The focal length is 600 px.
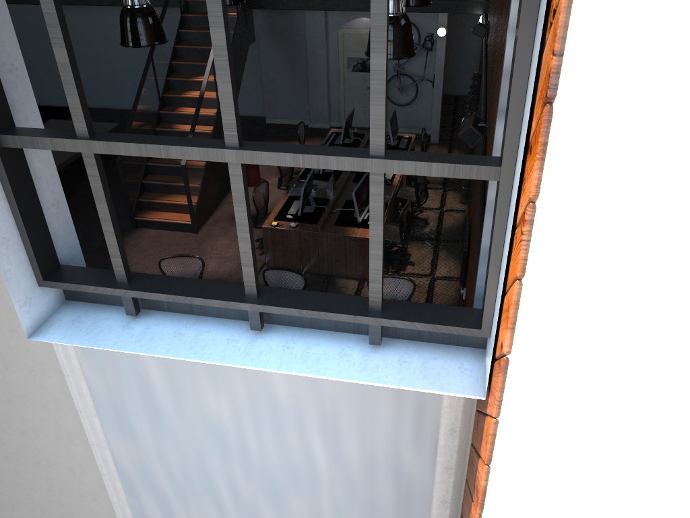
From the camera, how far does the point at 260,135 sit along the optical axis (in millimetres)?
14027

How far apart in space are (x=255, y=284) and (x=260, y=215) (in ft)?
22.4

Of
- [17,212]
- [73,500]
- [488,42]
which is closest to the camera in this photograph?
[17,212]

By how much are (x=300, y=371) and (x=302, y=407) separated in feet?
3.46

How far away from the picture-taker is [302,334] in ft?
10.2

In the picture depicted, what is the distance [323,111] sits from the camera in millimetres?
14153

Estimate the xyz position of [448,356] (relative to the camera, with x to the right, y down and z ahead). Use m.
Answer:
(0.51, 0.48, 2.94)

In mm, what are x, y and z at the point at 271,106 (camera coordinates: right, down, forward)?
(-1792, -3689, 14509)

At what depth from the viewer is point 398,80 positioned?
13396mm

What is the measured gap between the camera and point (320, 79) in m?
13.8

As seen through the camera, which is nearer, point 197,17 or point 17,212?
point 17,212

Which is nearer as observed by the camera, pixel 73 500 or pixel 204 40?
pixel 73 500

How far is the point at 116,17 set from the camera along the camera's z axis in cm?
1446

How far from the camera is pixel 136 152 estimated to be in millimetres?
2617

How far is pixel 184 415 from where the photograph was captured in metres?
4.12

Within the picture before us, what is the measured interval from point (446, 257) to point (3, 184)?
741 cm

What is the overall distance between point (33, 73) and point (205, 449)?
14.9 metres

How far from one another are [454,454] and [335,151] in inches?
89.0

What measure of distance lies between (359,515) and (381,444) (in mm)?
821

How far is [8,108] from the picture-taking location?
277 cm

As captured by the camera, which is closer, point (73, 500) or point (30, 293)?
point (30, 293)

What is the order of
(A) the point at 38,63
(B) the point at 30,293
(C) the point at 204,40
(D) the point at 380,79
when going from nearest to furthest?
(D) the point at 380,79
(B) the point at 30,293
(C) the point at 204,40
(A) the point at 38,63

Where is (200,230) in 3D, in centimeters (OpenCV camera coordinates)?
(-250, -50, 1033)
